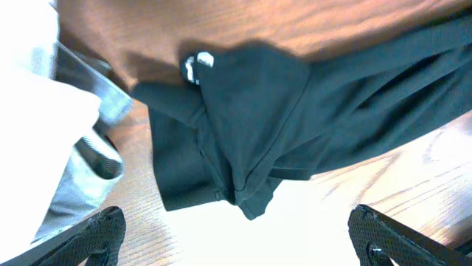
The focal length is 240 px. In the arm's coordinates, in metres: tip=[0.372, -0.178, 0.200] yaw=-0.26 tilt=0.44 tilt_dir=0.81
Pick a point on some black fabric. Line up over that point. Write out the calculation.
Black fabric: pixel (281, 118)
Spot straight below the gripper: (200, 148)
Error right in the image ≈ 0.101 m
Error up in the image ≈ 0.037 m
Image right, in the arm's axes = (cos(yaw), sin(yaw)) = (cos(-0.26), sin(-0.26)) = (0.966, -0.257)
Image up, in the arm's axes = (-sin(yaw), cos(yaw)) = (0.257, 0.966)
Move = error right * image right + error up * image up = 0.101 * (0.966, -0.257) + 0.037 * (0.257, 0.966) = (0.107, 0.010) m
Target = tip + move = (0.372, -0.178) + (0.107, 0.010) = (0.479, -0.168) m
Length of the move = sqrt(0.107^2 + 0.010^2) = 0.107 m
Already lined up (within 0.02 m)? 0.107 >= 0.02, so no
